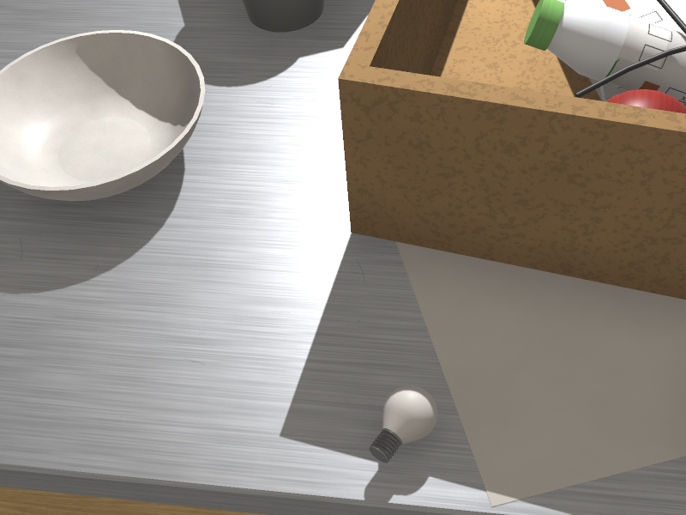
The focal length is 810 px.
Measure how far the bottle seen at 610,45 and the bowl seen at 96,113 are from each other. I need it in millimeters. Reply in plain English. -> 349 millimeters
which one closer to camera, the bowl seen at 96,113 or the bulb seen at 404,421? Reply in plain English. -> The closer one is the bulb.
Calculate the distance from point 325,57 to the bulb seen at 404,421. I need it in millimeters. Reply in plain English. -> approx 318 millimeters
